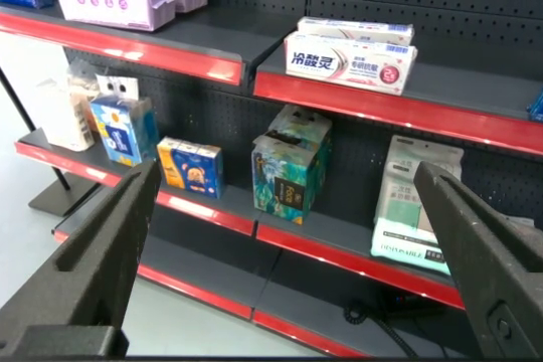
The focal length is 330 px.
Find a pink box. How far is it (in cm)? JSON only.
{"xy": [115, 16], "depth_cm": 63.1}
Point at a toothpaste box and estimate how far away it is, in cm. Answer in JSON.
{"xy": [369, 31], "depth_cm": 53.4}
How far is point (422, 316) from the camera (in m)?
0.999
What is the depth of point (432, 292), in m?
0.693
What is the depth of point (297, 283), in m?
1.071
